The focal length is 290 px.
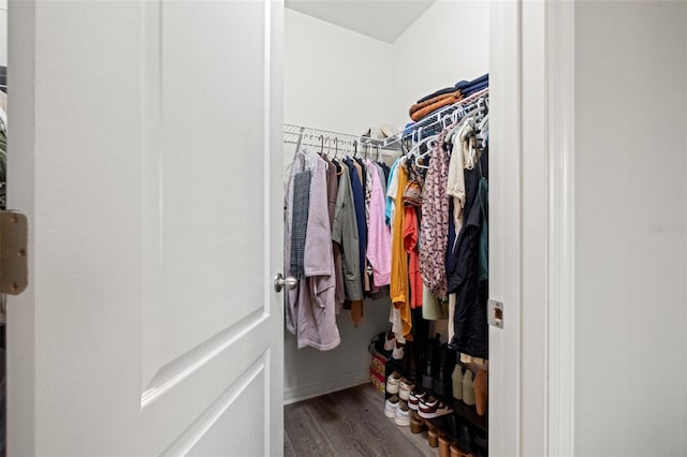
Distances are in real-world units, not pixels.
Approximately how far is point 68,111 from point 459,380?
1.62 metres

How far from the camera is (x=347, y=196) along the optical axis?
155 centimetres

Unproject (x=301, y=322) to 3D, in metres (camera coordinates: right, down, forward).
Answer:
(-0.22, 0.48, 1.50)

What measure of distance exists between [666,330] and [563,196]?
71 cm

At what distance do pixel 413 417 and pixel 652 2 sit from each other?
1.92 m

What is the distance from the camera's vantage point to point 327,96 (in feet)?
6.50

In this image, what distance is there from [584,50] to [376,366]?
1961 millimetres

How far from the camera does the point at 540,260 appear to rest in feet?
1.97

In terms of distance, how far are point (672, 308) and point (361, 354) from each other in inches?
64.5

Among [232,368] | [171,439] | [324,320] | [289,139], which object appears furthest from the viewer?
[289,139]

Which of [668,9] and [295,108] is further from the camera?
[295,108]

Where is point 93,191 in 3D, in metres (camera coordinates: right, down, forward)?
(-0.26, -0.04, 0.31)

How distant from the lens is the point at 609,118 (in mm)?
728

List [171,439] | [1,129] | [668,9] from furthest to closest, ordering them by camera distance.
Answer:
[668,9]
[171,439]
[1,129]

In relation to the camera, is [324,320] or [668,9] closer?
[668,9]

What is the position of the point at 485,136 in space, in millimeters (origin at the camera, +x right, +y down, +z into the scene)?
(555, -358, 1133)

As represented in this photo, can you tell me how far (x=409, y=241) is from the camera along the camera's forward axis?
141 cm

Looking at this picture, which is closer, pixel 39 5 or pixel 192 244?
pixel 39 5

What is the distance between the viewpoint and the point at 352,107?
6.80ft

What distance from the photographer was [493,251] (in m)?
0.70

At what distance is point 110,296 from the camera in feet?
1.07

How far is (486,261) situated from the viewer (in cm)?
101

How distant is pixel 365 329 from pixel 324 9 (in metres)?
2.18
